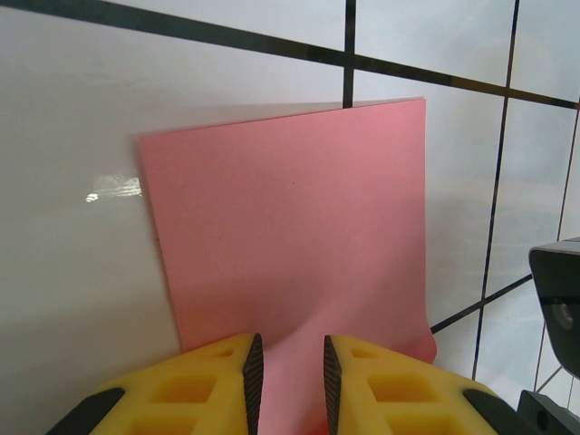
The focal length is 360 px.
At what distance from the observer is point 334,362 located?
0.264ft

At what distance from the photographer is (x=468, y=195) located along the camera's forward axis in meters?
0.15

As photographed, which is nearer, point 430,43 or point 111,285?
point 111,285

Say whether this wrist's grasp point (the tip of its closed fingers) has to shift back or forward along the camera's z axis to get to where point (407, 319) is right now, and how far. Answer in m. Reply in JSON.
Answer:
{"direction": "forward", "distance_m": 0.044}

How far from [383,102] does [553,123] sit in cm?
14.6

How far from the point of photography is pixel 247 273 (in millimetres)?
90

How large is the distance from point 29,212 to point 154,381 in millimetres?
38

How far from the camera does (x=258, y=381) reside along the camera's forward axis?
9.3cm

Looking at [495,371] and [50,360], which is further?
[495,371]

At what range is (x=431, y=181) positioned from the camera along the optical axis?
0.435 feet

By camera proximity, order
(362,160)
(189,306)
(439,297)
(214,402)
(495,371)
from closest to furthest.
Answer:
(214,402)
(189,306)
(362,160)
(439,297)
(495,371)

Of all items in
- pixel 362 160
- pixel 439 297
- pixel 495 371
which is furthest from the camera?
pixel 495 371

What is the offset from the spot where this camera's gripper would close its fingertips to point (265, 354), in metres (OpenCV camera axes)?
(-0.008, 0.003, 0.004)

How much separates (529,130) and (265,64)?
159 mm

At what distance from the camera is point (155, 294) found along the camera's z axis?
0.08 meters

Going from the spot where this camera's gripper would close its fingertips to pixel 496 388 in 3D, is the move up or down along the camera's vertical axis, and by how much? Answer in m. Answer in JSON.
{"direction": "down", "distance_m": 0.065}

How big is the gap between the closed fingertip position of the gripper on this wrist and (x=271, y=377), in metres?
0.01

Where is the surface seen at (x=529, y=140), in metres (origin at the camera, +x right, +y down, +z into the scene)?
(0.123, -0.040, 0.180)

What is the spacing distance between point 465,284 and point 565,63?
13.7 cm

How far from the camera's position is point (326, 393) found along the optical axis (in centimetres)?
10.7

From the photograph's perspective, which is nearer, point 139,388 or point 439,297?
point 139,388

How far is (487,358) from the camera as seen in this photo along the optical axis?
0.633 ft

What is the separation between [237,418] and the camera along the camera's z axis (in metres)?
0.07

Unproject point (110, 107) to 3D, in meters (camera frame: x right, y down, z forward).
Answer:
(-0.033, -0.021, 0.065)

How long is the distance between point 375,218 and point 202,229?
60 millimetres

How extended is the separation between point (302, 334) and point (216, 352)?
0.107 feet

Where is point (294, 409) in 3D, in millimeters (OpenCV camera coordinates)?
(2, 58, 108)
